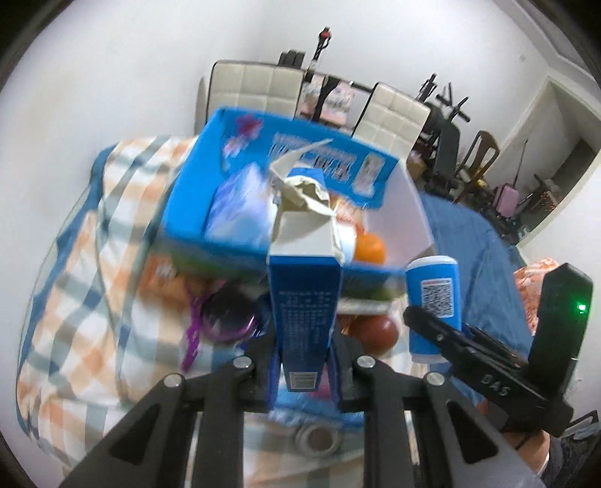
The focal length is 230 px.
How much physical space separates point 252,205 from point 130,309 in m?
0.197

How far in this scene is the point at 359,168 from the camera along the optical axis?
37.8 centimetres

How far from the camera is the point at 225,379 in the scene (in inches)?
2.54

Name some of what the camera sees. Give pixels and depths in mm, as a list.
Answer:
- big blue cardboard box [210, 194]: 296 mm
- tape roll [316, 437]: 203 mm
- torn-open blue carton [305, 300]: 65 mm
- purple round case [230, 311]: 256 mm
- dark red fruit [376, 331]: 239 mm
- purple comb [191, 338]: 229 mm

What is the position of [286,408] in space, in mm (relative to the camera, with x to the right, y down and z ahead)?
(-17, 162, 207)

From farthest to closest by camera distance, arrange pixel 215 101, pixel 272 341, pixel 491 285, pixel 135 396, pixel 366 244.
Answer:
pixel 215 101 > pixel 491 285 > pixel 366 244 > pixel 135 396 > pixel 272 341

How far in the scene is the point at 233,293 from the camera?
0.866ft

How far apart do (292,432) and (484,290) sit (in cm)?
51.0

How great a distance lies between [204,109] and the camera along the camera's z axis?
0.846 metres

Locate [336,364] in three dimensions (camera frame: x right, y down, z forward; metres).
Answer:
(0.013, 0.040, 0.078)

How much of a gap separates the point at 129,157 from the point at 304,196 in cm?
42.8

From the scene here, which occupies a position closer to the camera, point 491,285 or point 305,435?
point 305,435

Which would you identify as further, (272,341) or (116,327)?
(116,327)

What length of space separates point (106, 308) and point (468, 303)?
2.077 feet

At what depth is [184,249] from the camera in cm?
20.6

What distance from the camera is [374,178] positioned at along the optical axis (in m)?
0.389

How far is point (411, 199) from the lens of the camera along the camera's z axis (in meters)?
0.331

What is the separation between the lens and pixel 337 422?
21.4 centimetres
